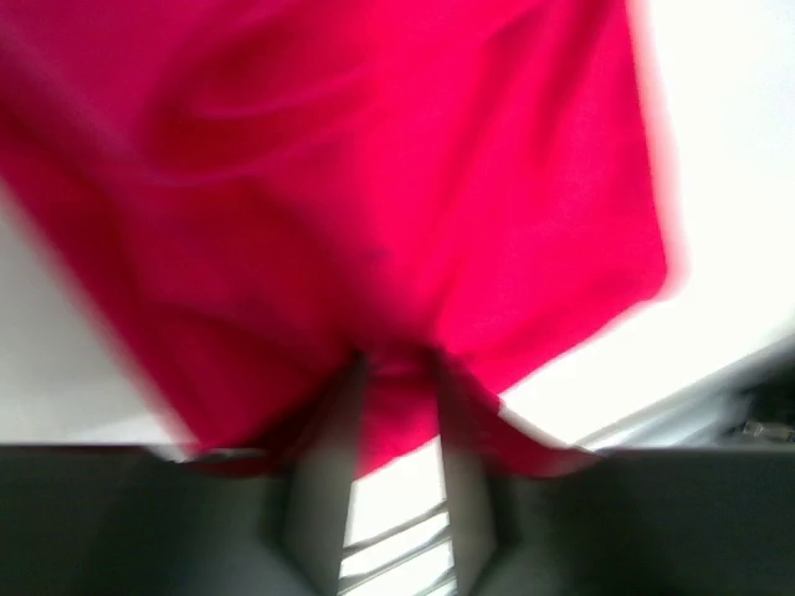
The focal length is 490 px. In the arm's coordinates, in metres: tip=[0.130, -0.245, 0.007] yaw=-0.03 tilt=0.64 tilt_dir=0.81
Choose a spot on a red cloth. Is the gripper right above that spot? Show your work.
Red cloth: at (282, 186)
Going straight down, the gripper lands at: (390, 356)
Offset right in the picture ≈ -0.029 m
Offset up in the picture ≈ 0.054 m
Picture right, in the arm's axes = (cos(yaw), sin(yaw)) = (cos(-0.03), sin(-0.03)) = (1.000, -0.030)
Picture up, in the arm's axes = (-sin(yaw), cos(yaw)) = (0.030, 1.000)
Move = offset right · picture right + offset up · picture up = -0.029 · (1.000, -0.030) + 0.054 · (0.030, 1.000) = (-0.027, 0.055) m
Target = tip + move = (0.130, -0.245) + (-0.027, 0.055) = (0.103, -0.190) m
Length of the move = √((-0.027)² + 0.055²) = 0.061 m
Lined up (within 0.02 m)? 0.061 ≥ 0.02, so no
